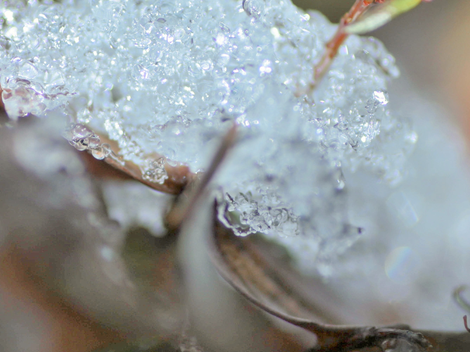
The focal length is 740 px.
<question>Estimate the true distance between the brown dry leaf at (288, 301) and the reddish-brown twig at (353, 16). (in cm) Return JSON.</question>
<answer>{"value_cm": 2.8}</answer>
